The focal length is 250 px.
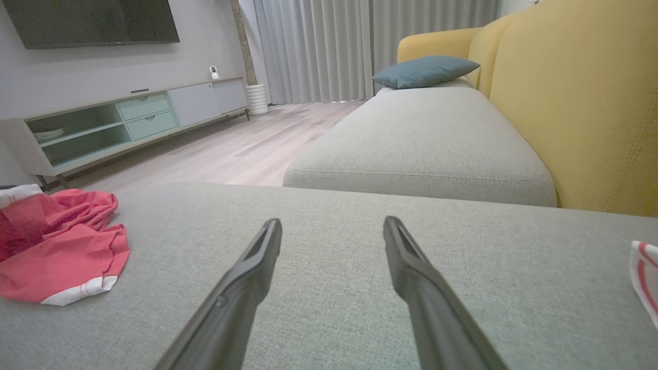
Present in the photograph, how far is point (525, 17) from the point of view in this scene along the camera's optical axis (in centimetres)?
82.7

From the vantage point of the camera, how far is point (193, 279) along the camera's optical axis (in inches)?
8.97

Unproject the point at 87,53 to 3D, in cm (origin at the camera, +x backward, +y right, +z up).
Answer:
(-179.7, -181.5, 114.8)

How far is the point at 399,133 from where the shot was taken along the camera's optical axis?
1.968 ft

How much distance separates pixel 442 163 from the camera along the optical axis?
48.3cm

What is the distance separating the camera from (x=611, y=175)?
349 mm

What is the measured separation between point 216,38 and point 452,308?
3.68 metres

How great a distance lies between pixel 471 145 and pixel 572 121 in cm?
16.7

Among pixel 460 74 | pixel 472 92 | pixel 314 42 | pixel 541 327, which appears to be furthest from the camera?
pixel 314 42

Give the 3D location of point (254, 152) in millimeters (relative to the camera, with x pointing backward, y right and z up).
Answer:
(-1877, -559, 393)

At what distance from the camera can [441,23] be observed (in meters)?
2.84

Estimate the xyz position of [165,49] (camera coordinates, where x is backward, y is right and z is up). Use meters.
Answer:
(-2.350, -1.565, 1.497)

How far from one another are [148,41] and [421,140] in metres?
2.70

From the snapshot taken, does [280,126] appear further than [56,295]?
Yes

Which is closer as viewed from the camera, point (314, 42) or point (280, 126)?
point (280, 126)

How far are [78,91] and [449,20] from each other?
3.60m

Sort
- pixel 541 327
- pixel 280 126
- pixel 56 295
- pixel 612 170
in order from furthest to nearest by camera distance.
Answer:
pixel 280 126 > pixel 612 170 > pixel 56 295 > pixel 541 327

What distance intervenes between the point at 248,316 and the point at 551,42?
836 mm

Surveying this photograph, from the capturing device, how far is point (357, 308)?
180 mm

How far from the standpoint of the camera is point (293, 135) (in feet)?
7.12

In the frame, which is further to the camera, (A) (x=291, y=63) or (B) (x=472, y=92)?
(A) (x=291, y=63)

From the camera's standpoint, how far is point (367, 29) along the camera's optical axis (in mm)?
3087

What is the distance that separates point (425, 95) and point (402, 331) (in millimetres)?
1142
